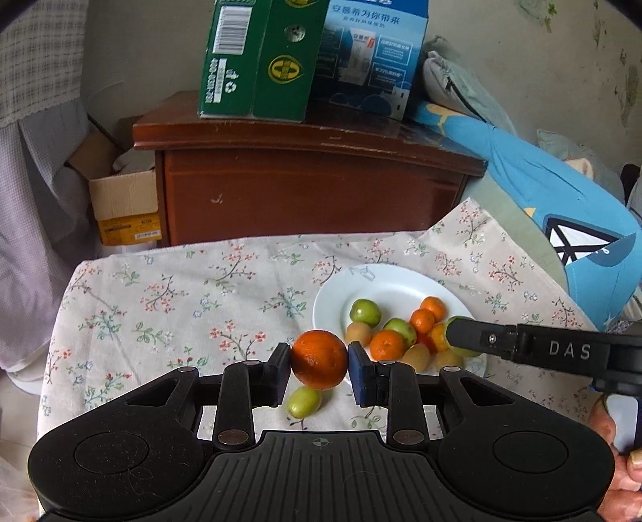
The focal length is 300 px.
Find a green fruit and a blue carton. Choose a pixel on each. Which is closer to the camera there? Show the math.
Green fruit: at (364, 310), depth ~ 29.7 cm
Blue carton: at (371, 42), depth ~ 42.8 cm
Compare the depths: 29.7 < 42.8
Closer: green fruit
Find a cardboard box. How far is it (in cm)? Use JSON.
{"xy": [261, 44], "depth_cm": 22.3}
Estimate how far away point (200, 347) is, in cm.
26.1
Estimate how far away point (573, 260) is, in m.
0.282
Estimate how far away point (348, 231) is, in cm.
43.4
